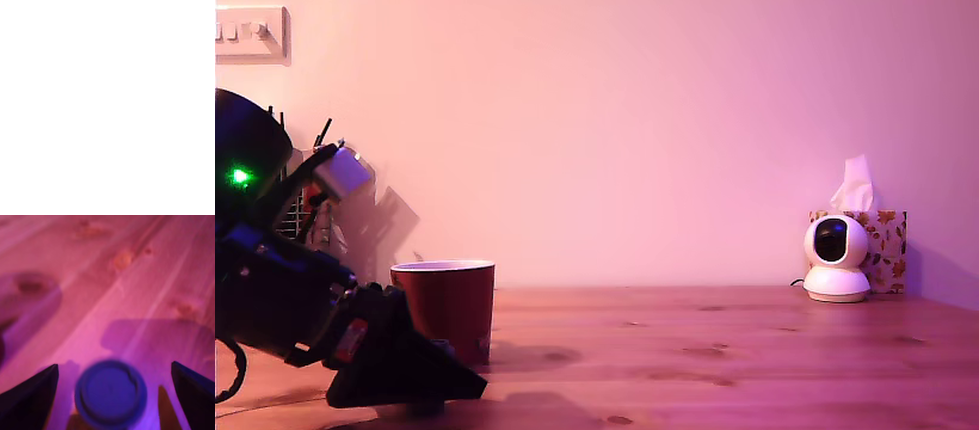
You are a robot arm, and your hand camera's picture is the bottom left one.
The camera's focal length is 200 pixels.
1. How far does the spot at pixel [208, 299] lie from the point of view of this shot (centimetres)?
The spot at pixel [208, 299] sits about 20.4 cm away.
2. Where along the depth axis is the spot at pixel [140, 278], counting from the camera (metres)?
It's about 0.220 m away.
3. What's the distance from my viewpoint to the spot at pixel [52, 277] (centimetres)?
It's roughly 21.4 cm from the lens.
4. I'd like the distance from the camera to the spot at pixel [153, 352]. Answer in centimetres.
Approximately 16.0 cm.
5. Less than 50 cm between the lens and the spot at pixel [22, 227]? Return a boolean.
true
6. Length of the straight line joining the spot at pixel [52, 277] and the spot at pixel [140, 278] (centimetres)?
My estimate is 9.3 cm.
